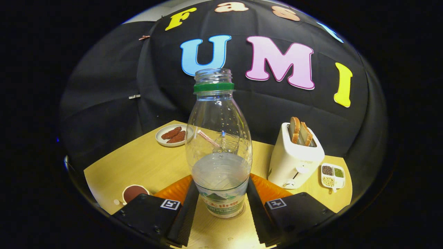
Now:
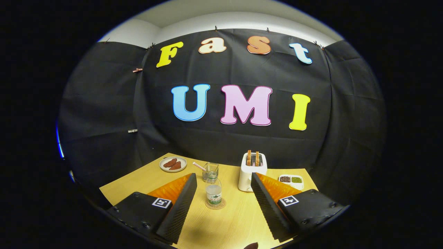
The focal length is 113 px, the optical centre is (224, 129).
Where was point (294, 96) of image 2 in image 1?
[337, 64]
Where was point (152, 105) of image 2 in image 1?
[158, 66]
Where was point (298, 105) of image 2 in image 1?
[342, 76]
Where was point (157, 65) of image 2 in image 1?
[166, 29]
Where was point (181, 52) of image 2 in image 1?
[194, 15]
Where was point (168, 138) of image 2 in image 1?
[175, 102]
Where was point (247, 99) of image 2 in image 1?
[283, 53]
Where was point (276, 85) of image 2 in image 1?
[316, 48]
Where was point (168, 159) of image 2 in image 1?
[169, 128]
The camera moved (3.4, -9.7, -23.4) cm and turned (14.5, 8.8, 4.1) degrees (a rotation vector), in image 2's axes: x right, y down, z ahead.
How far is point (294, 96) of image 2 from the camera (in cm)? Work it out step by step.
Same point in image 1: (337, 64)
Lens distortion: too large to triangulate
Estimated depth ~ 64.2 cm
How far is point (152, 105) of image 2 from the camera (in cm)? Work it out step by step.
Same point in image 1: (158, 66)
Lens distortion: too large to triangulate
Estimated depth ~ 90.5 cm
